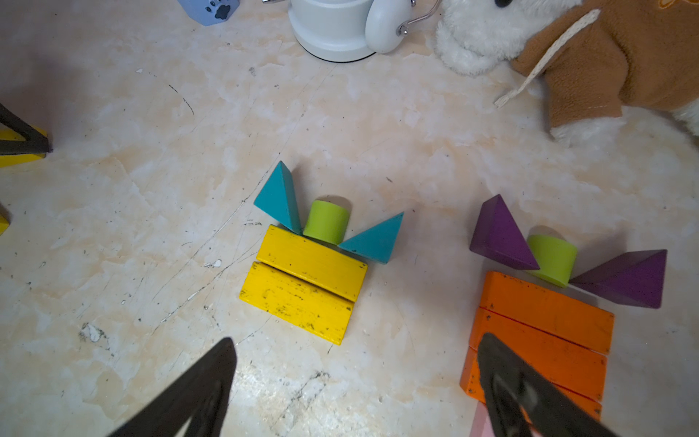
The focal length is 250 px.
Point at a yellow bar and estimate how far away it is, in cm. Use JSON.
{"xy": [302, 304], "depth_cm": 19.3}
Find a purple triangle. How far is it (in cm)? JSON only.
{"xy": [498, 241], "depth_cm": 18.2}
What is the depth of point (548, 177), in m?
0.219
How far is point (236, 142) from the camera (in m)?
0.242
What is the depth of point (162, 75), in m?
0.263
